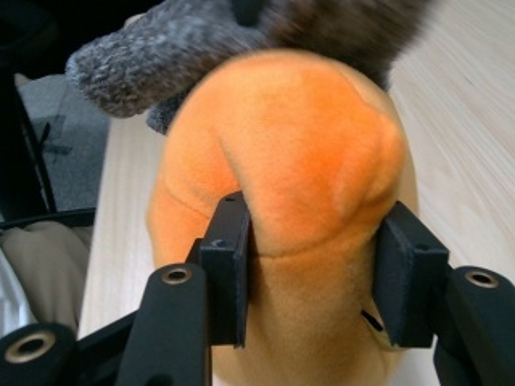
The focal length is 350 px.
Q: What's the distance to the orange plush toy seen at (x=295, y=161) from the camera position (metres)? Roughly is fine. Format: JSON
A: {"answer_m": 0.08}
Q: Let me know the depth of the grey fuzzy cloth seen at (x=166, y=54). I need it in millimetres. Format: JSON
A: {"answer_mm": 128}
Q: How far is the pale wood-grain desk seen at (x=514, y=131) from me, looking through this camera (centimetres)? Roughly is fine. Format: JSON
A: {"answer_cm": 29}
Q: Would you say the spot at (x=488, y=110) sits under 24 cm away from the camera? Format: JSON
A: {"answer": false}
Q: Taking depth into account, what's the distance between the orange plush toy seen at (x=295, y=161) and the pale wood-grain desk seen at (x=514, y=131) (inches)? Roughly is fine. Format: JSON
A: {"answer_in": 12}
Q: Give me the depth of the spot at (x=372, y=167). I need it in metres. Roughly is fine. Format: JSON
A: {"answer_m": 0.08}
